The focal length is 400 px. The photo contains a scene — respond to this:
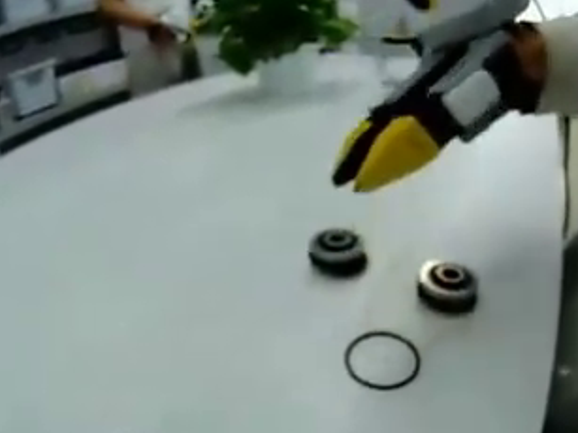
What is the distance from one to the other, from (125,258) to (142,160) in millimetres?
281

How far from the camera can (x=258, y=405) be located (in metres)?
0.191

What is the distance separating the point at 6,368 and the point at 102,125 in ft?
2.602

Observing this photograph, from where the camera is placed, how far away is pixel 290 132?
24.83 inches

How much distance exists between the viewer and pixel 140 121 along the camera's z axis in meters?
0.847

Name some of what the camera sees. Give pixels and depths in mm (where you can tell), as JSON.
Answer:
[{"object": "potted plant", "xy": [273, 19], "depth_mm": 788}, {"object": "ring", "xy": [383, 360]}]

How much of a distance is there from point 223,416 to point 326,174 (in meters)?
0.325

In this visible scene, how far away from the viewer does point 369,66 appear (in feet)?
4.623

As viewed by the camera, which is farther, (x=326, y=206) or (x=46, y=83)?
(x=46, y=83)

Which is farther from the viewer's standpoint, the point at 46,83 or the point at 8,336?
the point at 46,83

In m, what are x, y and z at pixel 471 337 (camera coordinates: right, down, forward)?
(0.114, 0.072, 0.221)

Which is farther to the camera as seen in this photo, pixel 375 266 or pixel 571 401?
pixel 375 266

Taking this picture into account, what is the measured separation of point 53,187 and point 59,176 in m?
0.055

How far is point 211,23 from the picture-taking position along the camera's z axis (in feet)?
2.660

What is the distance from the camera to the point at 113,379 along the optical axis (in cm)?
21.2

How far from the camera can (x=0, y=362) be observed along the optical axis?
0.226m

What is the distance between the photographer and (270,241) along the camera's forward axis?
336 mm

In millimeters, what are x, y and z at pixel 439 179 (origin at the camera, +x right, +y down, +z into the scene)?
(171, -46, 436)
